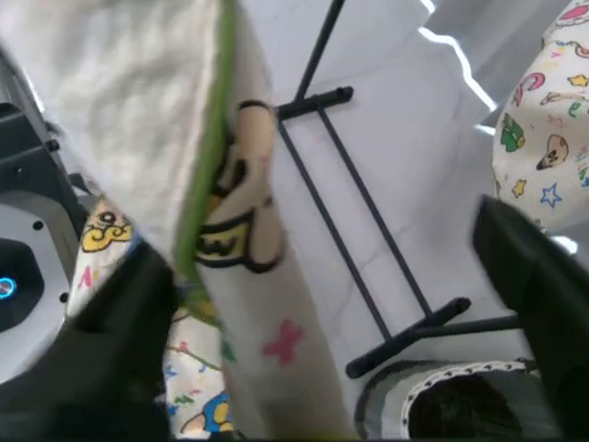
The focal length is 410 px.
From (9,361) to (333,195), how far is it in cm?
94.0

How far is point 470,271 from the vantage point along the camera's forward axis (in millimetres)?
1194

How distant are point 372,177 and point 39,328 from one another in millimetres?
1028

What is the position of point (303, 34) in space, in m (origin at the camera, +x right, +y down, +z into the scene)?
(0.028, -0.609, 1.319)

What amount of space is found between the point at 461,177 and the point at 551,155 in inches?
34.13

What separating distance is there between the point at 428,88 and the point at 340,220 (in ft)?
1.958

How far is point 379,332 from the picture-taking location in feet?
3.520

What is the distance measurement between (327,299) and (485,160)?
725mm

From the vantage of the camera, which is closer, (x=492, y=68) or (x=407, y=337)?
(x=407, y=337)

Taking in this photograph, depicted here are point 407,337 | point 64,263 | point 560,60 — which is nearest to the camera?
point 64,263

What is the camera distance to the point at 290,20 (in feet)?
4.346

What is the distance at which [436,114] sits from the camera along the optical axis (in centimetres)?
133.9

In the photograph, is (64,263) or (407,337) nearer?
(64,263)

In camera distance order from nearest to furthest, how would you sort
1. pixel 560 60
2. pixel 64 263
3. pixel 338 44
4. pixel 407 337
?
pixel 64 263 < pixel 560 60 < pixel 407 337 < pixel 338 44

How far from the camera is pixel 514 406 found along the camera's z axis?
89.3cm

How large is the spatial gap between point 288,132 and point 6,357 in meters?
0.984

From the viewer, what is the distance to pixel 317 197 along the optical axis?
45.19 inches

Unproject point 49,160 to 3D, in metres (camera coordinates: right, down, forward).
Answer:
(-0.215, -0.053, 0.358)

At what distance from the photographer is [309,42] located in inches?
51.74

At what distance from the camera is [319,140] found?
1212 millimetres

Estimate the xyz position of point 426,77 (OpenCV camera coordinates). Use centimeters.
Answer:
(45.3, -49.4, 137.6)

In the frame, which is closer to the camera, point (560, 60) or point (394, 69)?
point (560, 60)

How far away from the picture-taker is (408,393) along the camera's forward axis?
62.4cm
